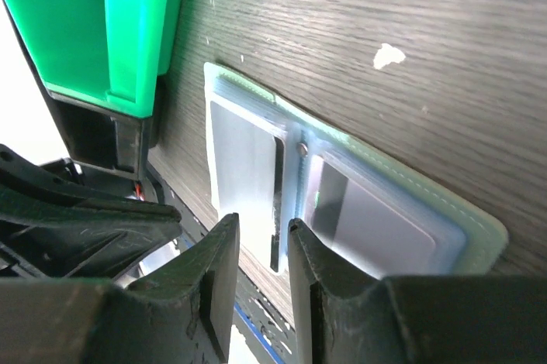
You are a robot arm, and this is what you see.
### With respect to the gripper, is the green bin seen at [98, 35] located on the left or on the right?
left

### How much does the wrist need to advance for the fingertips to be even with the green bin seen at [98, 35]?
about 15 centimetres

